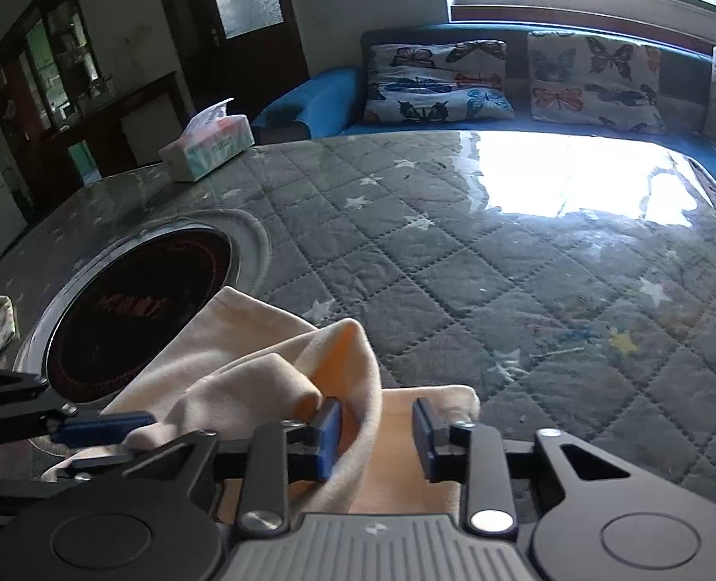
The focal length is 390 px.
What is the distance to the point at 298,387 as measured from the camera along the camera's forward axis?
0.496 ft

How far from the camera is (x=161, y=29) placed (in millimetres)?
1853

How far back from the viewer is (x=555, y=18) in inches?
58.55

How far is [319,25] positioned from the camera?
167.4 cm

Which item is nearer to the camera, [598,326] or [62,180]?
[598,326]

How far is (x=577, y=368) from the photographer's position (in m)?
0.190

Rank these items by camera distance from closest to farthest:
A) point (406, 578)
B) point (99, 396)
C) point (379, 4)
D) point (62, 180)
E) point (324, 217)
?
point (406, 578) < point (99, 396) < point (324, 217) < point (379, 4) < point (62, 180)

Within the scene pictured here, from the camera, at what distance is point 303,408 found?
0.484 feet

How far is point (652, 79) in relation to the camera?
1129mm

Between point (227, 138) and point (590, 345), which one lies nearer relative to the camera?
point (590, 345)

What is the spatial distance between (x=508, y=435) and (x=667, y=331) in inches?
5.16

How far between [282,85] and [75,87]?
6.813 ft

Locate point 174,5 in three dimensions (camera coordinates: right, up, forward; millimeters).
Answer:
(-1153, 1784, 1753)

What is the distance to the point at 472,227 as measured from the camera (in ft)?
0.994

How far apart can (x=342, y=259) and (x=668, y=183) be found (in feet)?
1.150

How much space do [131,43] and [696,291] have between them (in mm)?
3015

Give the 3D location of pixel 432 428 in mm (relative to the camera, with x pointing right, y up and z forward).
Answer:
(20, -37, 99)

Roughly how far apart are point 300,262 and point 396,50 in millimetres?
1582

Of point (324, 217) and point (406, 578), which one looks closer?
point (406, 578)

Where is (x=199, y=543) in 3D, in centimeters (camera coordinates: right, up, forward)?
(-2.4, -3.7, 4.6)

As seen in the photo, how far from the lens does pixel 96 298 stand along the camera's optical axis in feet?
1.171

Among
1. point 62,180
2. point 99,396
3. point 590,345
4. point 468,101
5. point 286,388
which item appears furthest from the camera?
point 62,180
